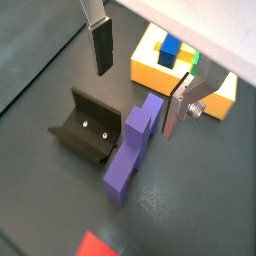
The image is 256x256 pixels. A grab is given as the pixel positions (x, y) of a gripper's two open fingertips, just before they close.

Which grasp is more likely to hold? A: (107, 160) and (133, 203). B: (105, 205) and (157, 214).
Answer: A

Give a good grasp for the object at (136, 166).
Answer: [[115, 128], [158, 146]]

